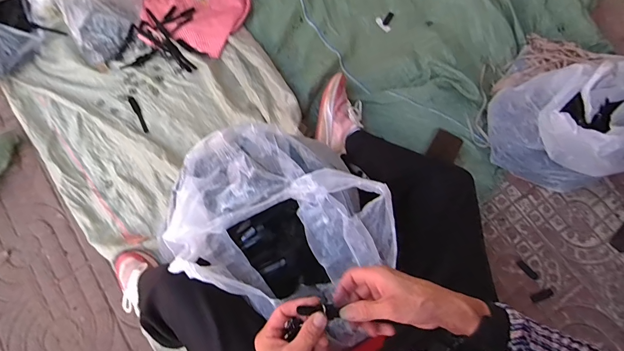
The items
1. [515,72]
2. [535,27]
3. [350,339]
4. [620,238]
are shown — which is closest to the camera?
[350,339]

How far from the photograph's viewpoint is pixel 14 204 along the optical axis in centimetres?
95.8

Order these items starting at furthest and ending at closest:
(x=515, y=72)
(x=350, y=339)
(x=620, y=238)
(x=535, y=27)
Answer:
(x=535, y=27) > (x=515, y=72) > (x=620, y=238) > (x=350, y=339)

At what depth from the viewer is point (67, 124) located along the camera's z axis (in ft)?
3.338

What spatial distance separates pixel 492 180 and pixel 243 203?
0.757m

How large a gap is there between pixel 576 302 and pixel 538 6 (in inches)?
35.84

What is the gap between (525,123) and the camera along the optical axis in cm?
91.2

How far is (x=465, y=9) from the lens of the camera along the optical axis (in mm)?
1095

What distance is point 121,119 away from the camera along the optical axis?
3.342 ft

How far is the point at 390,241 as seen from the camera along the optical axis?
0.580 m

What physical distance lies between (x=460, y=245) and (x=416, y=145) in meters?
0.436

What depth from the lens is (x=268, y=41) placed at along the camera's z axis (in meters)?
1.100

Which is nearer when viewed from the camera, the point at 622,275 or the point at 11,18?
the point at 622,275

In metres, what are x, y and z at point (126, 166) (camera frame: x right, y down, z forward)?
(-0.516, -0.026, 0.987)

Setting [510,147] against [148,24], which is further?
[148,24]

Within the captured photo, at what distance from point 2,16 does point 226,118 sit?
0.722 metres

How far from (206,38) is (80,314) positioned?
0.825 metres

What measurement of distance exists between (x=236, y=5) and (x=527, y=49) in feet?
2.957

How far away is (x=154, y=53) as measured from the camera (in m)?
1.097

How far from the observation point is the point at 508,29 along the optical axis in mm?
1101

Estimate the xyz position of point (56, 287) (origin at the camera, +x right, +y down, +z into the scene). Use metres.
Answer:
(-0.645, 0.283, 0.895)

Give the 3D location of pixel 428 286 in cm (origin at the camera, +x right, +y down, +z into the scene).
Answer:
(12.7, 12.0, 38.4)
